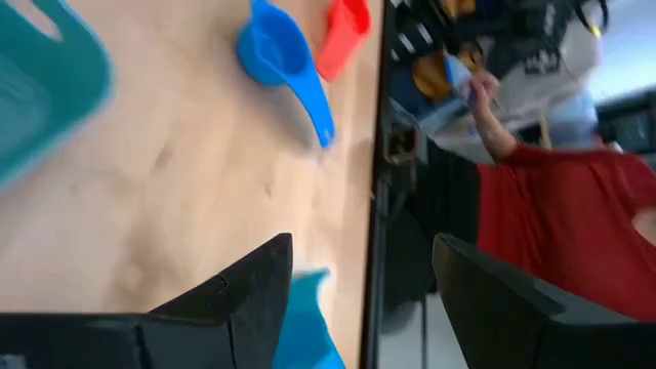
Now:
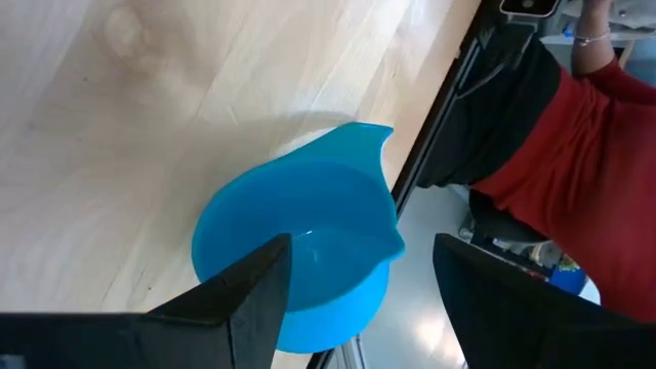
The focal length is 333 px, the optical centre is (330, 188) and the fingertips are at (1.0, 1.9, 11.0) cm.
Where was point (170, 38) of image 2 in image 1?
[160, 269]
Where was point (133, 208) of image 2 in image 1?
out of view
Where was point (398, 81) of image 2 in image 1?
[327, 232]
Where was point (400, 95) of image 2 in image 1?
[332, 240]
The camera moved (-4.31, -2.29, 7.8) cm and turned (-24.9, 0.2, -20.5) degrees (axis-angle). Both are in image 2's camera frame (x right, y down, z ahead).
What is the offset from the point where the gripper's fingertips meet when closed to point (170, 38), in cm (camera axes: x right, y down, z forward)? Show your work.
Match in image 1: (160, 269)
Lens distortion: small
With the camera's turn undone = (160, 269) rotated by (24.9, -0.2, 20.5) degrees = (162, 57)
Parallax in y = 57 - 38 = 19 px
Pixels from centre = 57 - 188 = -131 px
Depth = (focal length * move down - pixels from centre * move ahead) / parallax = (333 * (-2.29) - (-131) * 7.8) / 19 = (-762.57 - (-1021.8)) / 19 = 259.23 / 19 = 13.6 cm
Right of the camera ~ -6.6 cm
Down from the camera ~ -6.2 cm
Offset = (right, down, depth) - fingertips = (-6.6, -6.2, 13.6) - (1.0, 1.9, 11.0) = (-7.6, -8.1, 2.6) cm
Would the fingertips close on that exact spot? no
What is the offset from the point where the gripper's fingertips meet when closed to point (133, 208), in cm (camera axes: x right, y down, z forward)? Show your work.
Match in image 1: out of view, so can't triangulate
Depth by eye ~ 13.6 cm
Right of the camera = (x - centre x) * depth / focal length = (133 - 330) * 13.6 / 333 = -8.0 cm
Down from the camera = (y - centre y) * depth / focal length = (208 - 188) * 13.6 / 333 = 0.8 cm
Offset = (right, down, depth) - fingertips = (-8.0, 0.8, 13.6) - (1.0, 1.9, 11.0) = (-9.0, -1.1, 2.6) cm
Would the fingertips close on that exact spot? no
